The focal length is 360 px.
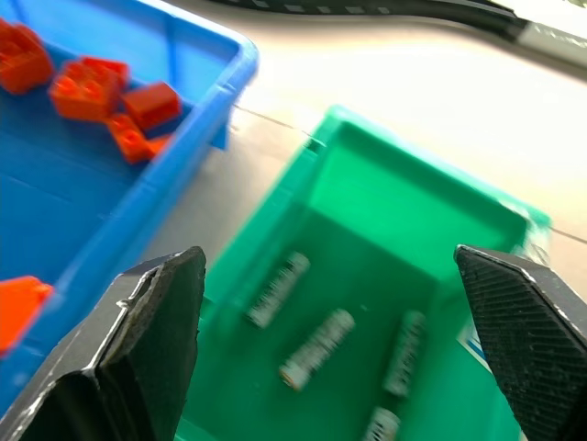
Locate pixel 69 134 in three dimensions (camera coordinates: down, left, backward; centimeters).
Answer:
(-6.1, 15.5, -25.2)

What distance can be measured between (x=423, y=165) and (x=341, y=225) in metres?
0.08

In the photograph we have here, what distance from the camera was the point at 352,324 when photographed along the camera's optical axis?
229 mm

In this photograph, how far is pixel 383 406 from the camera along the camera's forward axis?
0.690 ft

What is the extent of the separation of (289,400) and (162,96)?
21.1cm

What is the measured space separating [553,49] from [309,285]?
1.514ft

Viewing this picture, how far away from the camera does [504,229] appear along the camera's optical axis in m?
0.20

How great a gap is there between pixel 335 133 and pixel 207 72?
0.12 metres

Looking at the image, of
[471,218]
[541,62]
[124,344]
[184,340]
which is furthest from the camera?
[541,62]

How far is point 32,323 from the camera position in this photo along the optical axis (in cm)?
12.9

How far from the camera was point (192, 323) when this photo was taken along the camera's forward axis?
0.09 m

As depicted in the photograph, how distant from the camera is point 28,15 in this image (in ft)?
0.85

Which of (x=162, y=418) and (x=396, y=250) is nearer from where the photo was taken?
(x=162, y=418)

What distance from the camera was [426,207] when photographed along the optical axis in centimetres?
21.7

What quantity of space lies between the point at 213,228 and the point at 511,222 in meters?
0.18

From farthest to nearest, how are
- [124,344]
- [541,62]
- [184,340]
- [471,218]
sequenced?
[541,62]
[471,218]
[184,340]
[124,344]

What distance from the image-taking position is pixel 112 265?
14.9 centimetres

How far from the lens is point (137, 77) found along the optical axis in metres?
0.28

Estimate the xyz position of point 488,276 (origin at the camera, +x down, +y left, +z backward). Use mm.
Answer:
(13, -47, -85)

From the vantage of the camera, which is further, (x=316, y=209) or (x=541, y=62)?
(x=541, y=62)

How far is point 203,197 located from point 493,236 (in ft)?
0.61

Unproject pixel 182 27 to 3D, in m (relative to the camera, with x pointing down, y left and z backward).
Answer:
(-0.128, 0.071, -0.236)
